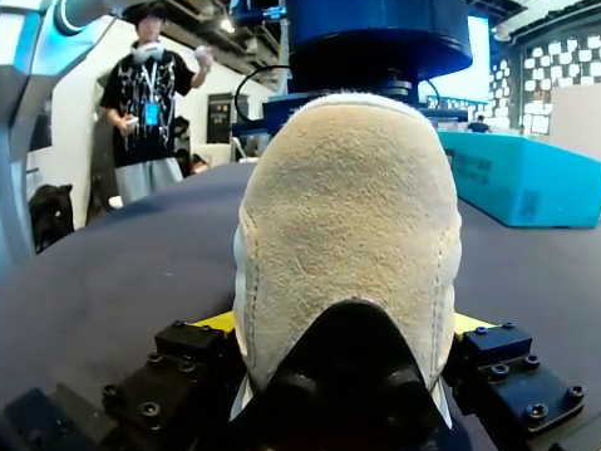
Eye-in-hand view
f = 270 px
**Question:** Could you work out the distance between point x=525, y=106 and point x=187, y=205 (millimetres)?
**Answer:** About 6725 mm

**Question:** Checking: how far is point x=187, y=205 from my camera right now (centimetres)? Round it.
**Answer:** About 41 cm

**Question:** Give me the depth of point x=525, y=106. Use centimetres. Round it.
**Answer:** About 386 cm

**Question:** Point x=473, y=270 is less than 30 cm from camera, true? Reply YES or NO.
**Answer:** YES

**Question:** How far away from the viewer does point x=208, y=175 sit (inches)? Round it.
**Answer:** About 26 in

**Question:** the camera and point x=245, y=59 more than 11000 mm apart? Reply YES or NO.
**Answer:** NO

